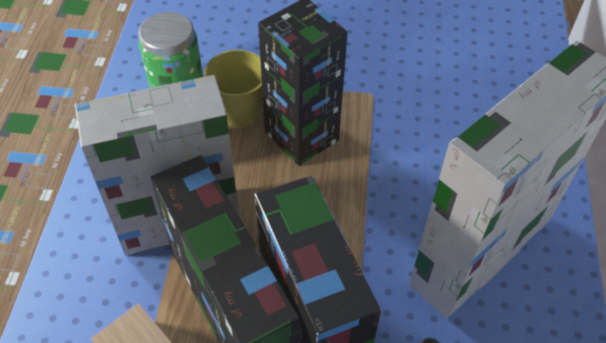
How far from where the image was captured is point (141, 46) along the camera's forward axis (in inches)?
36.64

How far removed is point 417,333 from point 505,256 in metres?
0.139

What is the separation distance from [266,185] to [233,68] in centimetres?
17.9

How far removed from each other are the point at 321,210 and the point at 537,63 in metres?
0.559

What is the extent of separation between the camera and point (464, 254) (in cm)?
71.7

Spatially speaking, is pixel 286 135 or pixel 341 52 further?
pixel 286 135

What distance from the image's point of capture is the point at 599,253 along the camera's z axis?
3.536 feet

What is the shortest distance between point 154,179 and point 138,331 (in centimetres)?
17.1

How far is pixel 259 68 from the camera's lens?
0.975 m

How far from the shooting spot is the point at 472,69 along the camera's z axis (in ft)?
3.497

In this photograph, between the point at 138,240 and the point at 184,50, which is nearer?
the point at 138,240

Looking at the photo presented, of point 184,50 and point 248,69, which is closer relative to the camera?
point 184,50

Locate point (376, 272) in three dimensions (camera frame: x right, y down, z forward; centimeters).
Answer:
(9.0, 12.4, 86.4)

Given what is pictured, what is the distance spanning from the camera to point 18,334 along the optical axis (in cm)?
81.5

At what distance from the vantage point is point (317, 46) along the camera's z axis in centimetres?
80.1

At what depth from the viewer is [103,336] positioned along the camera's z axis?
76.6 cm

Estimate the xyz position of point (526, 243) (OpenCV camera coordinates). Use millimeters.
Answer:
(279, 90, 881)

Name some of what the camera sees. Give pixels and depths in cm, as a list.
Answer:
- jar [169, 49]: 90.8 cm
- cup [236, 80]: 100.7 cm
